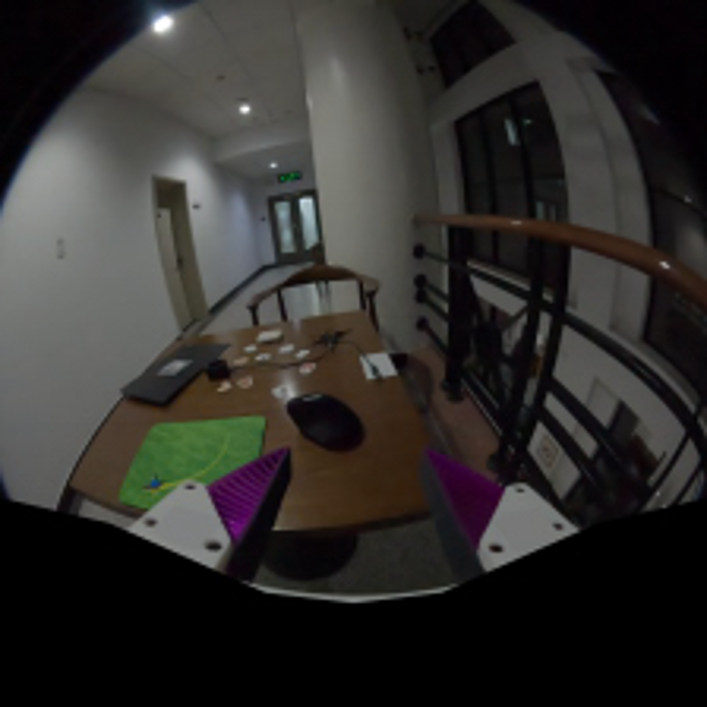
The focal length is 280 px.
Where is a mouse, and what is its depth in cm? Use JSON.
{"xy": [326, 418], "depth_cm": 37.9}
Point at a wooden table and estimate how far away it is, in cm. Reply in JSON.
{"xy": [355, 475], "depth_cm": 33.2}
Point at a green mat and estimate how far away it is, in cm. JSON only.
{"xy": [190, 462], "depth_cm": 35.2}
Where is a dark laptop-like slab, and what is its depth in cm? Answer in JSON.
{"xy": [159, 380], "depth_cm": 58.0}
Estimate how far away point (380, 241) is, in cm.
154.8
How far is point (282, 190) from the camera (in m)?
5.888
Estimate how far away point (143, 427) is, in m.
0.428
